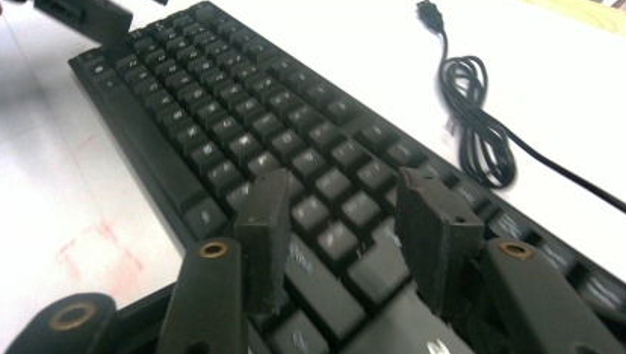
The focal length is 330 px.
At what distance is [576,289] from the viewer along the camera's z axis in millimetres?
126

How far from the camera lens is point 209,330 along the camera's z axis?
5.1 cm

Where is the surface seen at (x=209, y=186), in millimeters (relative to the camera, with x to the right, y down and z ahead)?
(-54, 5, 170)

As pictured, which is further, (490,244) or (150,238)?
(150,238)

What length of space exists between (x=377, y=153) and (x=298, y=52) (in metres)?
0.138

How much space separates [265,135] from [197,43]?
0.118m

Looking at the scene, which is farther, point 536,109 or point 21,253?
point 536,109

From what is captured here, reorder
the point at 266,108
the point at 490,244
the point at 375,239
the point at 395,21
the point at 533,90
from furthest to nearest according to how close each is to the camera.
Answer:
the point at 395,21 → the point at 533,90 → the point at 266,108 → the point at 375,239 → the point at 490,244

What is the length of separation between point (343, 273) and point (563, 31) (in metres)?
0.294

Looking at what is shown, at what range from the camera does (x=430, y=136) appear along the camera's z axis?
208mm

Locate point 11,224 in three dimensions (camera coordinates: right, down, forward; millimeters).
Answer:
(-166, 26, 181)

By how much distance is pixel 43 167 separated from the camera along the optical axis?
206 millimetres

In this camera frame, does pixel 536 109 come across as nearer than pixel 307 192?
No

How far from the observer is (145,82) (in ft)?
0.733

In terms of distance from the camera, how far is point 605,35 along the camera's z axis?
10.68 inches

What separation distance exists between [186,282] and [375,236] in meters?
0.097

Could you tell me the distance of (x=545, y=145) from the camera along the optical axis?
0.200 m

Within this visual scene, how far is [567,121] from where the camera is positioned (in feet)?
0.695

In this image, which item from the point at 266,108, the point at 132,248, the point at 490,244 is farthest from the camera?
the point at 266,108

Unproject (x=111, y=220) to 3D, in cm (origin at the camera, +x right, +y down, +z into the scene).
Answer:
(-11.1, 2.4, 18.0)

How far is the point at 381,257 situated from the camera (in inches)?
5.44

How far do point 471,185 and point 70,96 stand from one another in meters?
0.284

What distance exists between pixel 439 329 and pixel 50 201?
21.5 centimetres
